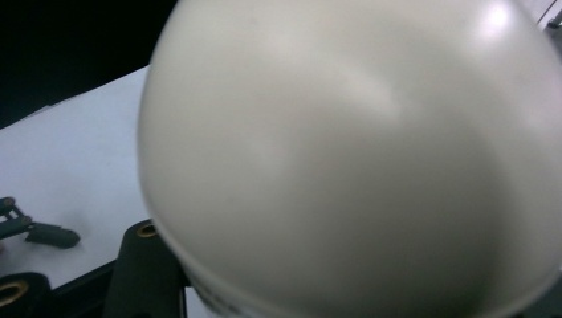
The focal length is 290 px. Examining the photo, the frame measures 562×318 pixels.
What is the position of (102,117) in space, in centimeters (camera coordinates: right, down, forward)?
(-25.2, -5.9, 40.7)

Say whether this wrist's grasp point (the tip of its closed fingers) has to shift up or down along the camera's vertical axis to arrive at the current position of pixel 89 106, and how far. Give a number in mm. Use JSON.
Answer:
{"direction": "up", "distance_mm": 83}

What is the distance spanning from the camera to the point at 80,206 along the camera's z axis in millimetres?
320

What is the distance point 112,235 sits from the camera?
0.301m

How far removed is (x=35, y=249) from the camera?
0.288 metres

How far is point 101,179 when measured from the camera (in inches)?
13.50

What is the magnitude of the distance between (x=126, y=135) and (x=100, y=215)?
11.7cm

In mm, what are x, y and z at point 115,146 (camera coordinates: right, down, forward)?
(-215, -16, 375)

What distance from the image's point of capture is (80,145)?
14.73 inches

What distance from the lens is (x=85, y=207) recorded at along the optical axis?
1.049 ft

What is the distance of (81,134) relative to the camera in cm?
38.6

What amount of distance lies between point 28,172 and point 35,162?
0.053 feet

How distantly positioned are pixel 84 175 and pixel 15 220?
96mm

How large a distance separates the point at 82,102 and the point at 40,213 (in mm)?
183

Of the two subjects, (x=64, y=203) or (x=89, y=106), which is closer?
(x=64, y=203)

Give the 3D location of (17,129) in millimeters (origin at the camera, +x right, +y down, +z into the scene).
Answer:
(-356, -40, 388)

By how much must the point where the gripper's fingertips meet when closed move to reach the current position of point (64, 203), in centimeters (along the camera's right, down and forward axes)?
(-25.2, 4.4, 21.0)

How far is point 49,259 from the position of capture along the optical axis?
0.930 feet

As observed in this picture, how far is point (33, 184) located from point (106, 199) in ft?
0.306

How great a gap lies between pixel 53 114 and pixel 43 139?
0.161 feet

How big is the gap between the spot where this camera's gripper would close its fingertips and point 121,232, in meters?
0.270

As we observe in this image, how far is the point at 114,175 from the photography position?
34.7cm
